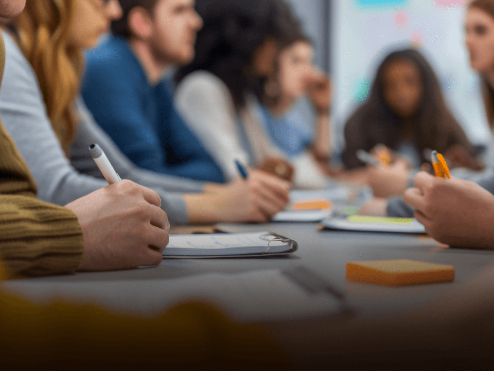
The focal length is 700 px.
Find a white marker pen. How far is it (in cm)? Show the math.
Position in the image: (104, 164)
Edge pixels: (91, 144), (115, 182)
Size in pixels = √((115 − 91)² + (182 − 144)²) = 45 px
Real size ≈ 5.2 cm
Distance from the camera = focal length × real size ÷ size in pixels = 700 × 5.2 ÷ 45 = 80.9 cm
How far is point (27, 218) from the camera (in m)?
0.76
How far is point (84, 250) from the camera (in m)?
0.77
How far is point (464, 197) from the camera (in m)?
0.92
